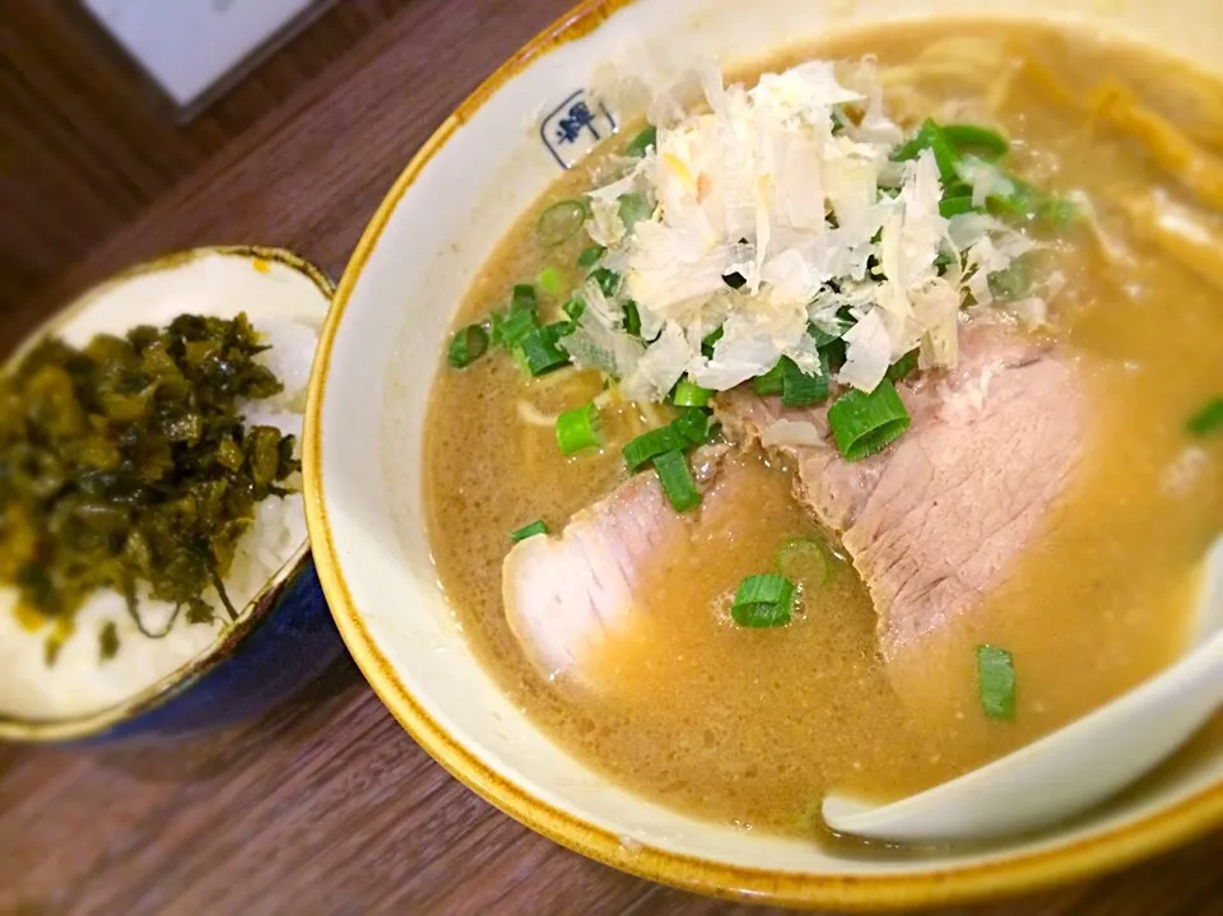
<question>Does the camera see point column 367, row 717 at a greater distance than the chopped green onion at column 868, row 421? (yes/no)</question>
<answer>yes</answer>
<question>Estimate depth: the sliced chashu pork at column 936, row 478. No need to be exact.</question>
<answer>27 cm</answer>
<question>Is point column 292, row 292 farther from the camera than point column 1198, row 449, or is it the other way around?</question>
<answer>point column 292, row 292</answer>
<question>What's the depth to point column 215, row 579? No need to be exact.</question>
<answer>33 cm</answer>
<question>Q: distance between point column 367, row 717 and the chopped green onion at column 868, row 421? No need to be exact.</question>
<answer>13 cm</answer>
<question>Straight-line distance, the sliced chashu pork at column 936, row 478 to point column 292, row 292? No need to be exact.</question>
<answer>17 cm</answer>
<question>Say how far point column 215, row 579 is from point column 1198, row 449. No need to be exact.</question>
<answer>21 cm</answer>
